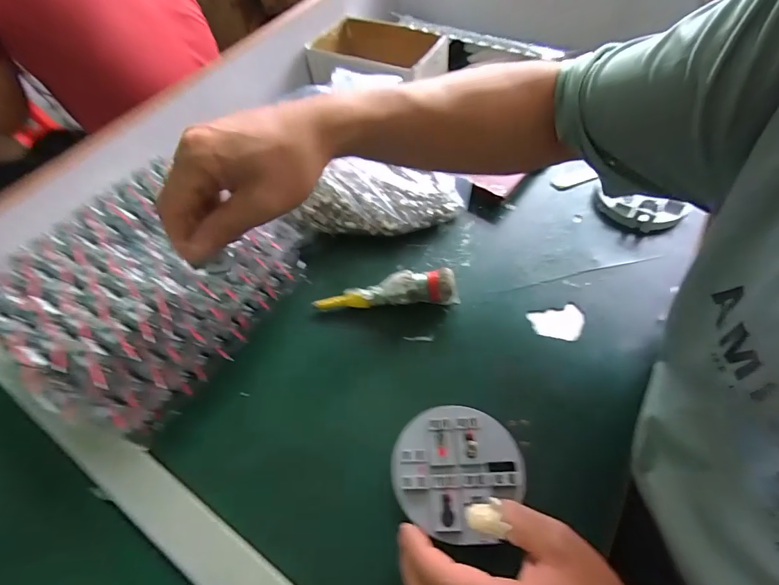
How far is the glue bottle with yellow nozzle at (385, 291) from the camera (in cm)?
41.8
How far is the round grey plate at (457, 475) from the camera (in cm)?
31.6
